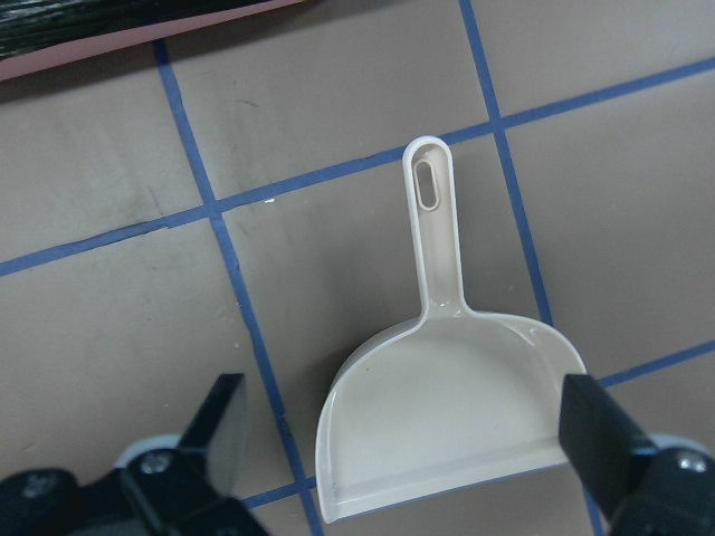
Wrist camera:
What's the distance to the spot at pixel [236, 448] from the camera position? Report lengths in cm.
Its depth is about 13.2 centimetres.
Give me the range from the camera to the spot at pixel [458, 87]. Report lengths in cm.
Looks like 41.9 centimetres.
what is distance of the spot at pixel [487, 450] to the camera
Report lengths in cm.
44.5 centimetres.
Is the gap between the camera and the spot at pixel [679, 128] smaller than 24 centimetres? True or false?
False.
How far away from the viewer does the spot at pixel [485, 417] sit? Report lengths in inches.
17.4 inches, roughly.
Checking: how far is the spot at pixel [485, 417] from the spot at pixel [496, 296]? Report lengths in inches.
I get 4.1 inches.
